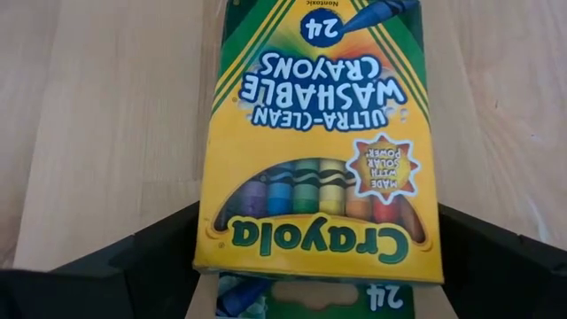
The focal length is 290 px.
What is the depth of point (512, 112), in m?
0.122
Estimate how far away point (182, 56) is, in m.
0.128
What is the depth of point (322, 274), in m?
0.079
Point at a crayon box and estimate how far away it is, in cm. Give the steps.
Position in the image: (320, 199)
Endpoints: (208, 141), (431, 141)
Apparent span = 431 - 208 = 223 px
Actual span ~ 6.9 cm
Depth = focal length * actual span / apparent span = 290 * 6.9 / 223 = 9.0 cm
